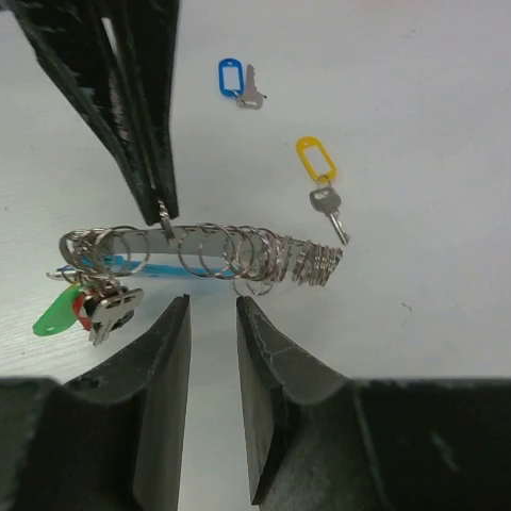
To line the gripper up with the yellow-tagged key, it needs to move 8 cm to the right.
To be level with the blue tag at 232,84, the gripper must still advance 28 cm.
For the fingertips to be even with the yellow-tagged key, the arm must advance 22 cm.
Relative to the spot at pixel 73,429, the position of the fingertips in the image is higher.
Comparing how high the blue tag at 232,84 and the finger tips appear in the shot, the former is higher.
